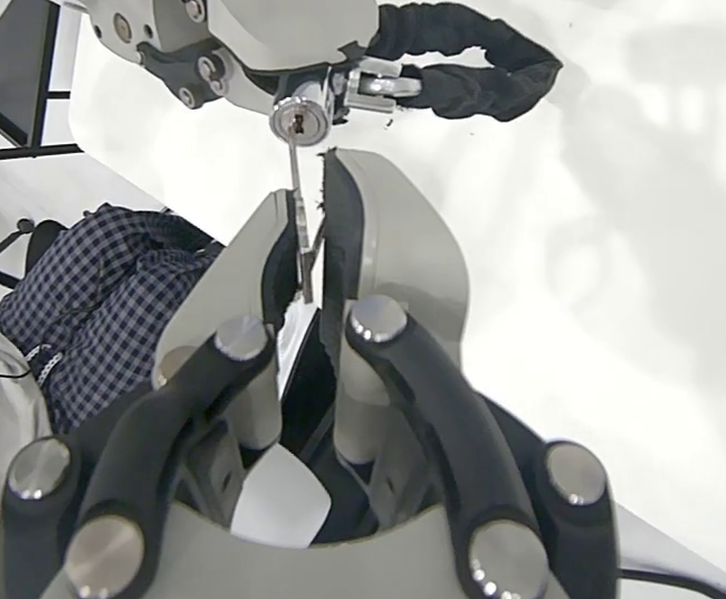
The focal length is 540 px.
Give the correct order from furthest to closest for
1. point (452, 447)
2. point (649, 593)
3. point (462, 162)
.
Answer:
point (649, 593), point (462, 162), point (452, 447)

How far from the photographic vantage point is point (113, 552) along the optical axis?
6.1 cm

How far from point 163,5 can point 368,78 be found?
0.258 ft

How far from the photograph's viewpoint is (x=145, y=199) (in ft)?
4.943

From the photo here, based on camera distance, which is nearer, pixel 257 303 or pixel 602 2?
pixel 257 303

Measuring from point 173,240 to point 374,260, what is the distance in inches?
39.53

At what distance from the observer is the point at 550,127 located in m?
0.410

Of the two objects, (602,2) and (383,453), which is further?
(602,2)

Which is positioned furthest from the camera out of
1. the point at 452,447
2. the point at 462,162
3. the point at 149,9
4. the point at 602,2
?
the point at 462,162

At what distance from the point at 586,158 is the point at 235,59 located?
0.320m

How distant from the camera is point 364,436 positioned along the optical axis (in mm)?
99

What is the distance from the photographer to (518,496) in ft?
0.231

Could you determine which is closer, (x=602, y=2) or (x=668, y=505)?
(x=602, y=2)

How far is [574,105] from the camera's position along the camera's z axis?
0.395 meters

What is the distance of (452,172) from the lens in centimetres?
46.0

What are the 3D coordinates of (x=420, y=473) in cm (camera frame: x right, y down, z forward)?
(0.8, 2.4, 8.1)

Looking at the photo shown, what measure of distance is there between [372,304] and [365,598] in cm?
4.4

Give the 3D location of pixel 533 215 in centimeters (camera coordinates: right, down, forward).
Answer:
(13.6, -6.8, 43.8)

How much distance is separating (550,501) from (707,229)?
15.15 inches

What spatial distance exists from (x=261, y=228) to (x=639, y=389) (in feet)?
1.350

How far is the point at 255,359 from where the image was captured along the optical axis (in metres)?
0.085

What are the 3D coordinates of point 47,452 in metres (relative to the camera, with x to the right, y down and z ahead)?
(-0.044, 0.021, 0.075)

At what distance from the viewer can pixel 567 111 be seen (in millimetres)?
399
